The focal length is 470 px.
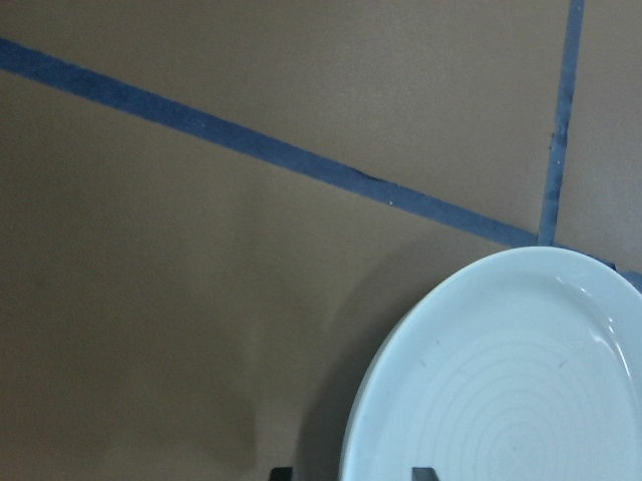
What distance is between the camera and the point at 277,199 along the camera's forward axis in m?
0.17

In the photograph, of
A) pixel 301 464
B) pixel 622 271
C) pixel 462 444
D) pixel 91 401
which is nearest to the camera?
pixel 91 401

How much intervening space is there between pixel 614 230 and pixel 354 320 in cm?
15.1

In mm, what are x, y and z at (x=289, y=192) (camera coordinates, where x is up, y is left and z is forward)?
(19, 12, 176)

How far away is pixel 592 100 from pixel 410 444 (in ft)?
0.63

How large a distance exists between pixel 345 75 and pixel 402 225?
6.5cm

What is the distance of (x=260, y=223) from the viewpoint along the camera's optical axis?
0.562 ft

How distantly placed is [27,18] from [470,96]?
0.17 metres

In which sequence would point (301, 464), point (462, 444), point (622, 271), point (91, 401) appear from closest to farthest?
point (91, 401) < point (301, 464) < point (462, 444) < point (622, 271)

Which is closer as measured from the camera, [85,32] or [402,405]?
[85,32]

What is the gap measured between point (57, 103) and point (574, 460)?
255 millimetres

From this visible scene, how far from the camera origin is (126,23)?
0.524 ft

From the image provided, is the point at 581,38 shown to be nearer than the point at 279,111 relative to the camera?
No

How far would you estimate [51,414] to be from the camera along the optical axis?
143 mm

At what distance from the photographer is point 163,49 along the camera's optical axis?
6.44 inches

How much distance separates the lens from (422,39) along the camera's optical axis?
0.666ft

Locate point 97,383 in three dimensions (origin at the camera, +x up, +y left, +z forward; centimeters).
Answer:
(-4.5, 7.1, 14.9)

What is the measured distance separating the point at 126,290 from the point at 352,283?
82mm

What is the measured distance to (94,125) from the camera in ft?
0.51

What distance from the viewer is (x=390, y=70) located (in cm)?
19.6

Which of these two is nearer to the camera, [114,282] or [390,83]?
[114,282]

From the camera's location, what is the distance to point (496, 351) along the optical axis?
201 mm

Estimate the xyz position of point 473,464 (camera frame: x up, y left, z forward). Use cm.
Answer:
(-9.2, -6.3, 19.4)
